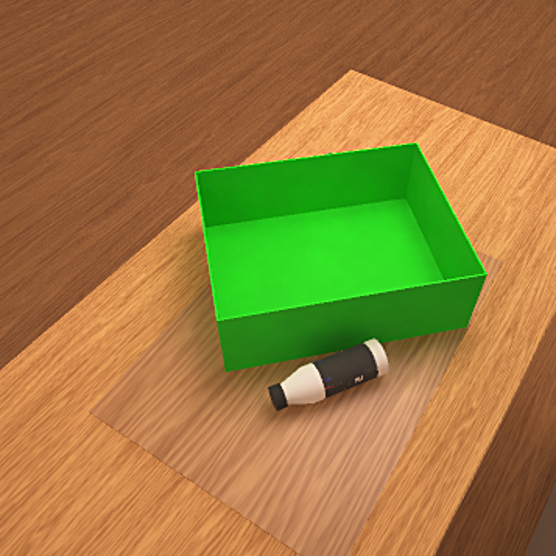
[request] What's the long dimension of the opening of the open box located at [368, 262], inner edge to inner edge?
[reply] 0.323 m
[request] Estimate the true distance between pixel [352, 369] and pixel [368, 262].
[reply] 0.208 m
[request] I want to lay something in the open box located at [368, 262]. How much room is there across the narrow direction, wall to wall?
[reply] 0.252 m
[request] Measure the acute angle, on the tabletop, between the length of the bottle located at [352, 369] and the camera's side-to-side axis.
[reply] 23°
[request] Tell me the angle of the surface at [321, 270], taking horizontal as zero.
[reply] 0°
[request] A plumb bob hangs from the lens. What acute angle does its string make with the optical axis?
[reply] 38°
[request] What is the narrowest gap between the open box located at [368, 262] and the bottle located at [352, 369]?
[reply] 0.008 m
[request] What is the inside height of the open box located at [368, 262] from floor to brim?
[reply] 0.112 m
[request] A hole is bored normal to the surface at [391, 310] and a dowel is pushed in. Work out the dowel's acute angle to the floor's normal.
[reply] 90°
